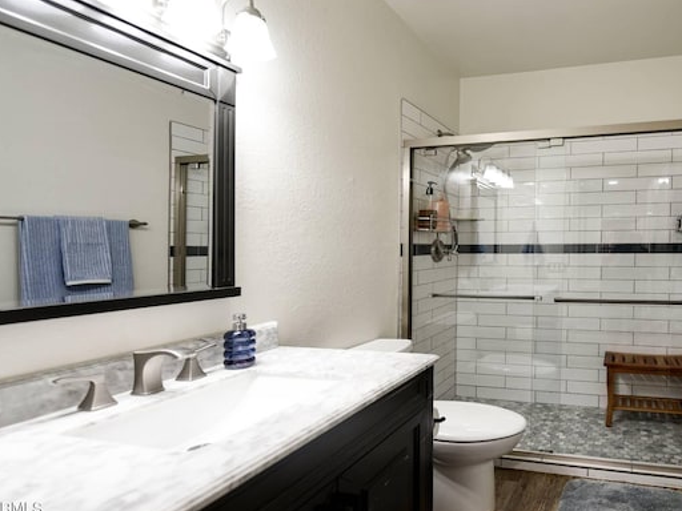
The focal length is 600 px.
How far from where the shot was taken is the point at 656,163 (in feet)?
9.73

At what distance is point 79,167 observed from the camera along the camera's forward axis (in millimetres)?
1328

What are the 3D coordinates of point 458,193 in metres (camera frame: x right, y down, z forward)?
(0.67, -0.35, 3.36)

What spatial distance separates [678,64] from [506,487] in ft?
9.26

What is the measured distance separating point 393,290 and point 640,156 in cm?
145

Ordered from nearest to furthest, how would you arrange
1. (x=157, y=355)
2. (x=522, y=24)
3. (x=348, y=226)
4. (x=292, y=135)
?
(x=157, y=355) < (x=292, y=135) < (x=348, y=226) < (x=522, y=24)

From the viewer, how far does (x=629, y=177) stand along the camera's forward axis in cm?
304

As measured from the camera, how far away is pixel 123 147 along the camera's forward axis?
144 centimetres

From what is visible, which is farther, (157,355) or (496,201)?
(496,201)

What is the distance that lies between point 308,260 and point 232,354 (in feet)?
2.23

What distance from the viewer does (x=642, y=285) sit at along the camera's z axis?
9.98ft

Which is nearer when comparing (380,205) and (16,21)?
(16,21)

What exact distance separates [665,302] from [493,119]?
5.88 feet

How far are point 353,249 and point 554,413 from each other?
1.58 m

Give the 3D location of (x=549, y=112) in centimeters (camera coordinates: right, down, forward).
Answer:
(143, -98, 404)

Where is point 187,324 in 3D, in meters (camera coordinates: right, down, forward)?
(-0.42, 0.19, 1.68)

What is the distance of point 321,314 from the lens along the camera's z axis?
2.38 meters

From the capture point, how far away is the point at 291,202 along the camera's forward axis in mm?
2164

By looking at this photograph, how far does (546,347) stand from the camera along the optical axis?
10.7ft

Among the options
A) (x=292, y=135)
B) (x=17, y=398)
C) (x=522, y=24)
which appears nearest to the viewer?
(x=17, y=398)

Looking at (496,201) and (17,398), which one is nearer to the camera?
(17,398)

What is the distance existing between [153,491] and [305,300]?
4.80 feet

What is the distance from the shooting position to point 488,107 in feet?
13.8
